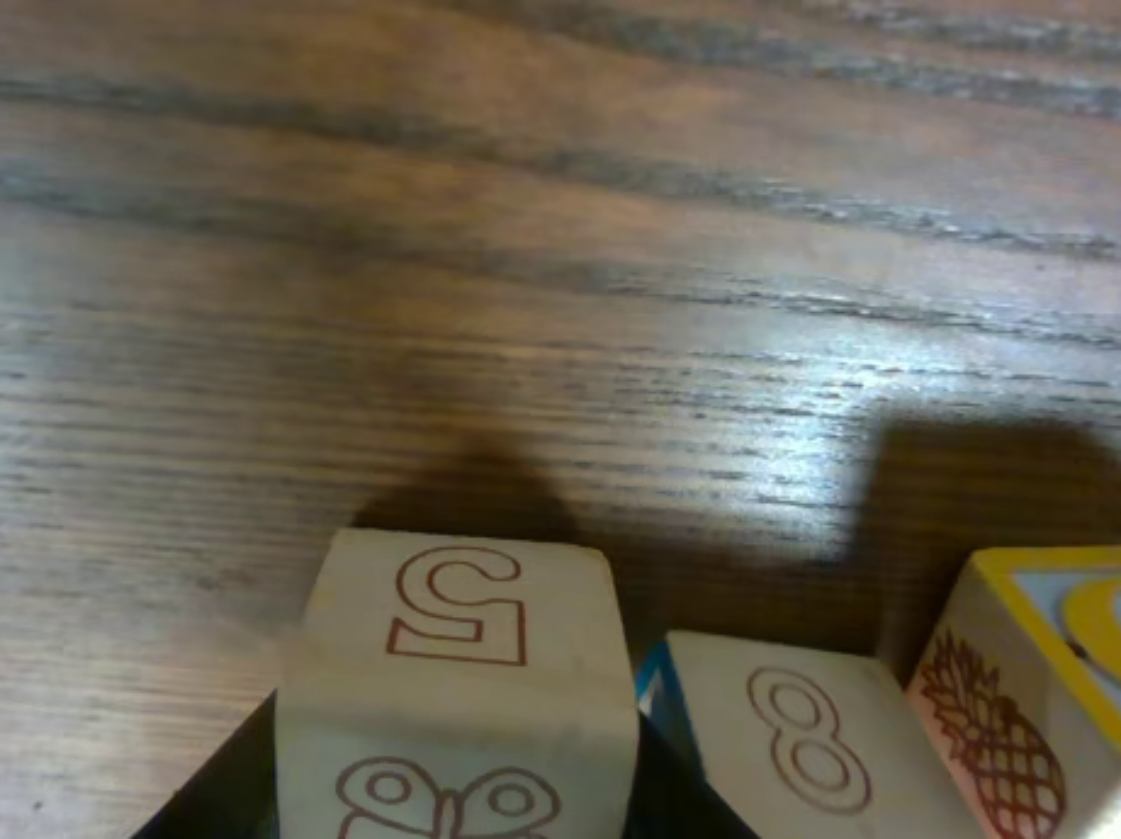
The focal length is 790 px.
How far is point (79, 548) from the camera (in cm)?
9.5
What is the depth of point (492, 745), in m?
0.069
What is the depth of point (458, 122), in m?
0.068
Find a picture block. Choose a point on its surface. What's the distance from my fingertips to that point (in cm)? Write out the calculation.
Where the fingertips would meet: at (443, 725), depth ≈ 9.5 cm
Picture block: at (455, 742), depth ≈ 6.9 cm
Forward = object depth - fingertip depth = 6.9 - 9.5 = -2.6 cm
Right of the fingertips ≈ 0.1 cm
Down from the fingertips ≈ -0.8 cm
Total distance = sqrt(forward^2 + right^2 + down^2) = sqrt((-2.6)^2 + 0.1^2 + (-0.8)^2) = 2.7 cm
